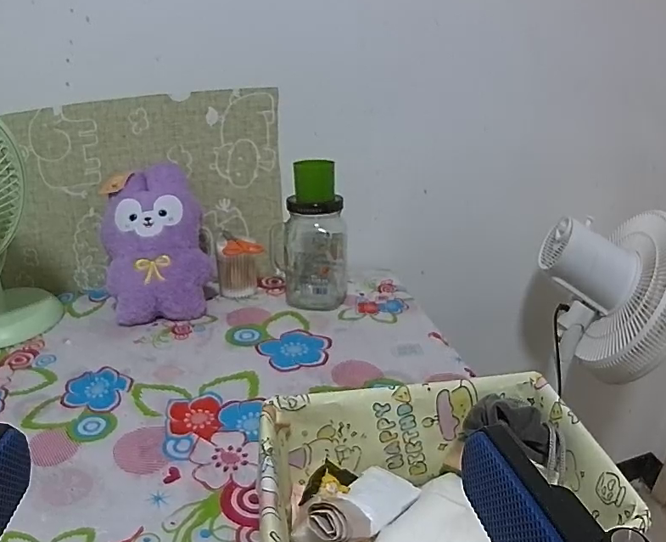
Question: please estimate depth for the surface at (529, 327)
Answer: Around 952 mm.

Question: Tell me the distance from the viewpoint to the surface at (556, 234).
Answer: Around 775 mm.

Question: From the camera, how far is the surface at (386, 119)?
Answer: Around 764 mm.

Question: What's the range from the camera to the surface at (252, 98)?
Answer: Around 712 mm.

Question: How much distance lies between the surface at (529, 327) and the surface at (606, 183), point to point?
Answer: Around 311 mm.

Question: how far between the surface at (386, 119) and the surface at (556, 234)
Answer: Around 319 mm.

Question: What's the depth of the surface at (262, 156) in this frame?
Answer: Around 743 mm.

